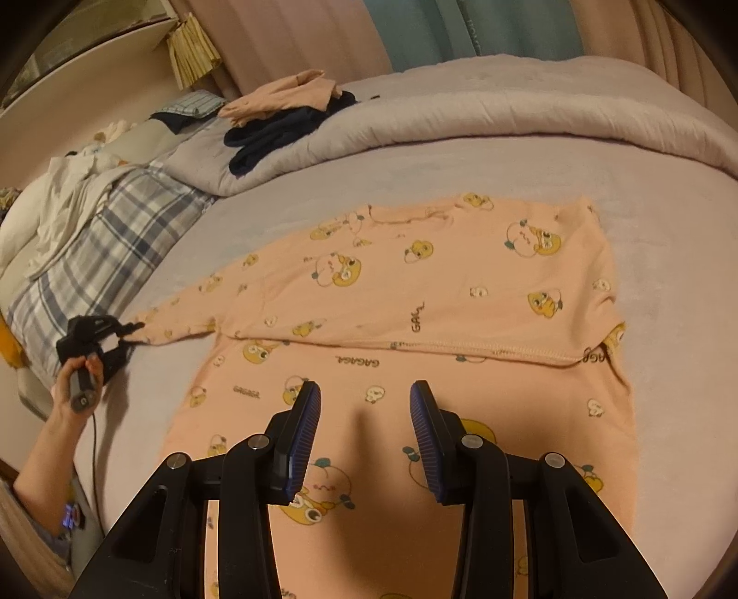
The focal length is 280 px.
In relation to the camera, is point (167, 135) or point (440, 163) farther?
point (167, 135)

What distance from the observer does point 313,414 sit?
10.0 cm

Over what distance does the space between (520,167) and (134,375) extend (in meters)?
0.569

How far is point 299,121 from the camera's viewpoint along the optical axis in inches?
18.18

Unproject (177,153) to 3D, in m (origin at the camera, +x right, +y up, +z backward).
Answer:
(-0.540, 0.457, -0.582)

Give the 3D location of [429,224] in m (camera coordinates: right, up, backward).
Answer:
(0.055, 0.076, -0.233)

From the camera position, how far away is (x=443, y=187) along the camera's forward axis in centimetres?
28.6

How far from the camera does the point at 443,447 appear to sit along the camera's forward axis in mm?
73

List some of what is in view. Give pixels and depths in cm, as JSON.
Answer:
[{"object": "quilted comforter", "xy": [461, 115], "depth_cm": 32.7}]

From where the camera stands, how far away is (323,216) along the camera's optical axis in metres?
0.341

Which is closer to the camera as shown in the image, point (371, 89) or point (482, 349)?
point (482, 349)

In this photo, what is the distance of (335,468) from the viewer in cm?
13.6

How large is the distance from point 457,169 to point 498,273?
0.205 m

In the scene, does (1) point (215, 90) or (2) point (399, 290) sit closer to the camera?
(2) point (399, 290)

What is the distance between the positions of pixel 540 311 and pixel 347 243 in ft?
0.584

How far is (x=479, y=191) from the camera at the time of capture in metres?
0.258

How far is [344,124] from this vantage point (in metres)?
0.433

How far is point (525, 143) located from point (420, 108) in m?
0.172
